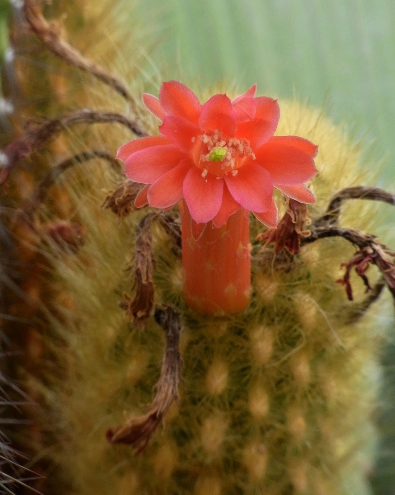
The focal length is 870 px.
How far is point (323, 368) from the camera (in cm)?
19.3
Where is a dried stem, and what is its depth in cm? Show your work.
Pixel: (164, 387)
Edges: (136, 453), (179, 313)
Size in the image = √((179 − 136)² + (453 − 313)²) = 146 px
Real size ≈ 2.8 cm
Depth = focal length × real size ÷ size in the image = 870 × 2.8 ÷ 146 = 16.7 cm
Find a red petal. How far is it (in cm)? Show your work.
Pixel: (286, 163)
Edges: (256, 150), (313, 175)
Size in the image = √((313 − 256)² + (175 − 150)²) = 62 px
Real size ≈ 1.1 cm
Depth = focal length × real size ÷ size in the image = 870 × 1.1 ÷ 62 = 15.4 cm
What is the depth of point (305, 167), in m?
0.15
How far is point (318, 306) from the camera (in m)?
0.18
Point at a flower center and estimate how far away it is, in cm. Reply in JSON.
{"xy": [222, 153], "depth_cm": 14.7}
